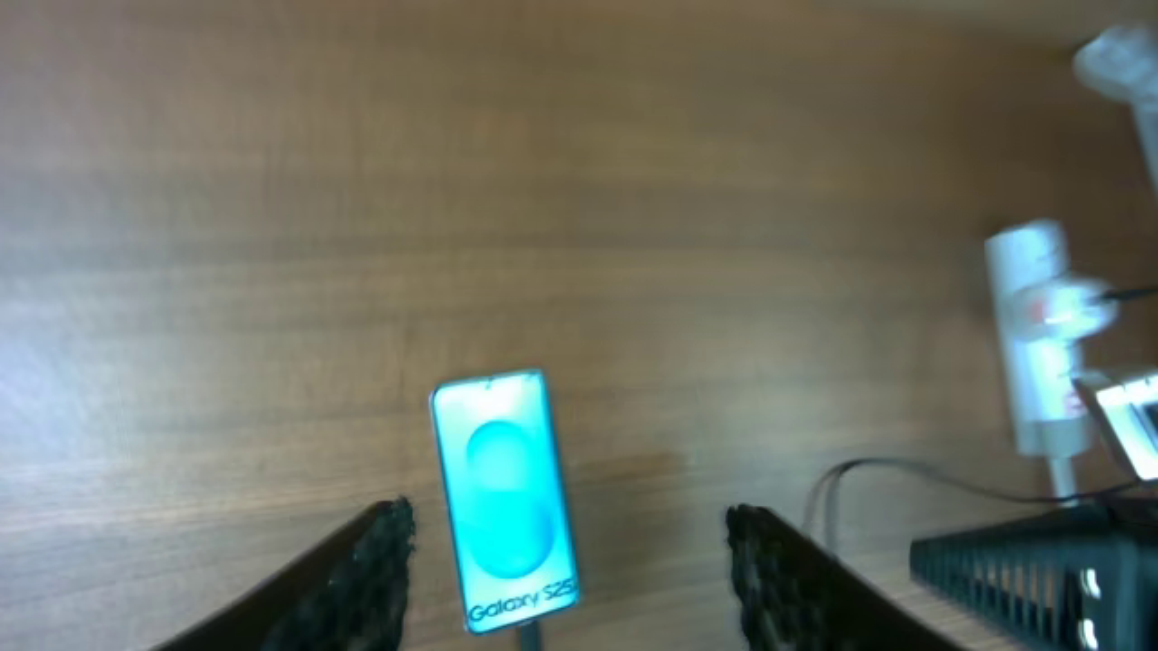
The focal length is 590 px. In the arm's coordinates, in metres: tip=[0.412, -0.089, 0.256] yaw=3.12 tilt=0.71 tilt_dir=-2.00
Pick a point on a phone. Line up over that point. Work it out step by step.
Phone: at (489, 409)
Where the gripper would land: (428, 461)
Gap right in the image ≈ 0.033 m
Gap up in the image ≈ 0.031 m
Image right, in the arm's axes = (cos(yaw), sin(yaw)) = (cos(3.12), sin(3.12)) = (-1.000, 0.022)
Image up, in the arm's axes = (-sin(yaw), cos(yaw)) = (-0.022, -1.000)
Move = gap right × image right + gap up × image up = 0.033 × (-1.000, 0.022) + 0.031 × (-0.022, -1.000) = (-0.034, -0.030) m
Target = tip + move = (0.412, -0.089) + (-0.034, -0.030) = (0.378, -0.119) m
Length of the move = √((-0.034)² + (-0.030)²) = 0.045 m
Lined up to begin with (within 0.02 m)? 0.045 ≥ 0.02, so no
